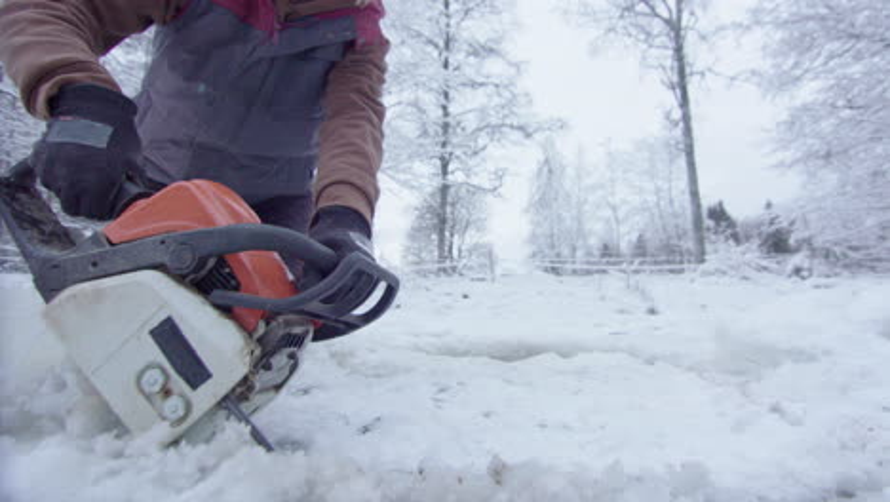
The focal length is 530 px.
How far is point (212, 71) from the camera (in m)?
0.910
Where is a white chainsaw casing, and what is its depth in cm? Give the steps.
Location: (151, 348)
Edge pixels: (54, 299), (229, 390)
Apparent span = sqrt((229 - 54)^2 + (390 - 299)^2) = 197 px
Physical span: about 20.9 cm
Distance from the camera = focal length * physical span / apparent span = 530 * 20.9 / 197 = 56.2 cm
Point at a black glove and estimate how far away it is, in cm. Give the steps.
Location: (88, 149)
Edge pixels: (80, 215), (94, 86)
Apparent span = sqrt((94 - 80)^2 + (215 - 86)^2) = 130 px
Physical span: about 14.9 cm
Distance from the camera = focal length * physical span / apparent span = 530 * 14.9 / 130 = 60.7 cm
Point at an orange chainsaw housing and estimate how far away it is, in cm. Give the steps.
Location: (208, 215)
Edge pixels: (147, 198), (295, 293)
Apparent span = sqrt((295 - 147)^2 + (293 - 198)^2) = 176 px
Physical span: about 20.0 cm
Distance from the camera = focal length * physical span / apparent span = 530 * 20.0 / 176 = 60.2 cm
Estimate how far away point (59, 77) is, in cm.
60.7
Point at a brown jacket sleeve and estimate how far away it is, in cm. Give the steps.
Location: (352, 132)
Edge pixels: (345, 204), (364, 46)
Apparent span = sqrt((364 - 345)^2 + (204 - 46)^2) = 159 px
Physical span: about 28.2 cm
Distance from the camera = focal length * physical span / apparent span = 530 * 28.2 / 159 = 94.0 cm
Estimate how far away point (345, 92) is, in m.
0.984
